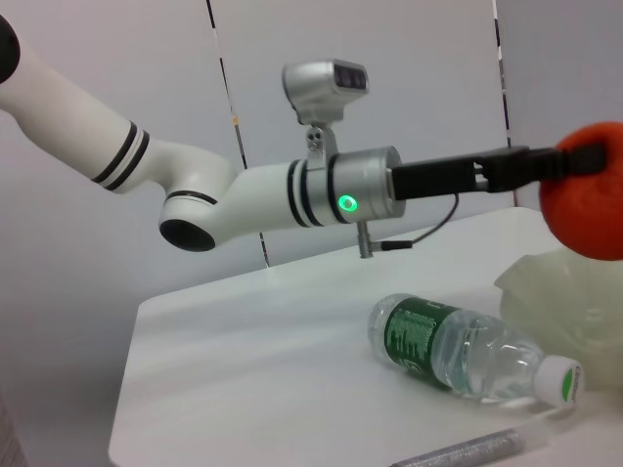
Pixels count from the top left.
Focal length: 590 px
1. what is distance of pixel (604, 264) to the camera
about 54.3 centimeters
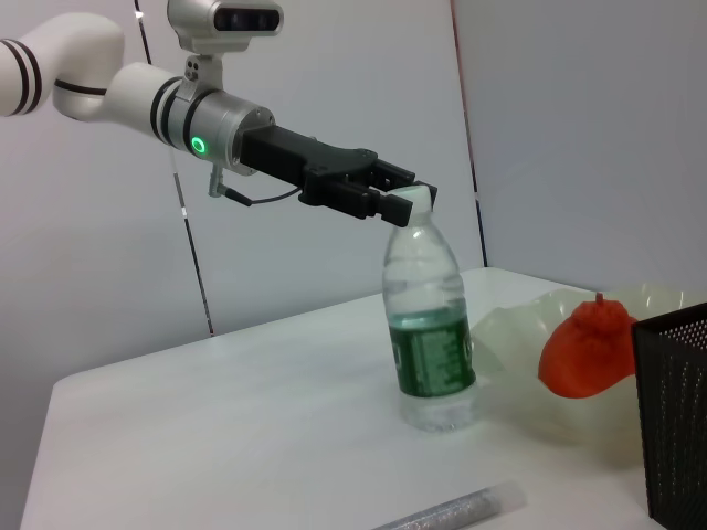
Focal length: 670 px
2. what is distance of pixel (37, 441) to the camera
about 82.4 centimeters
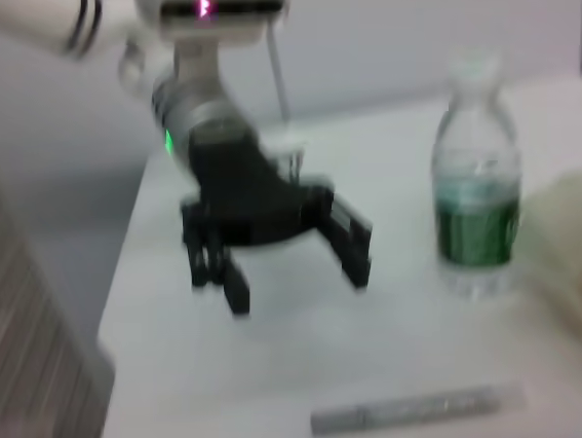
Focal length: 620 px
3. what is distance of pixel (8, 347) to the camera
about 173.9 centimeters
